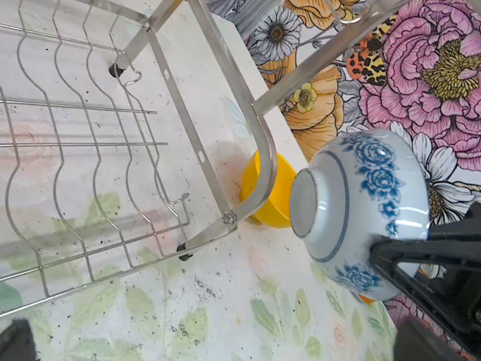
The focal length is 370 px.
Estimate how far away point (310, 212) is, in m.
0.26
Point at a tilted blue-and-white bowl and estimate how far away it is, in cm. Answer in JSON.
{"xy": [358, 209], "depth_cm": 23.4}
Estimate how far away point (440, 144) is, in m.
0.68
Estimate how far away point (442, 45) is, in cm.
67.9
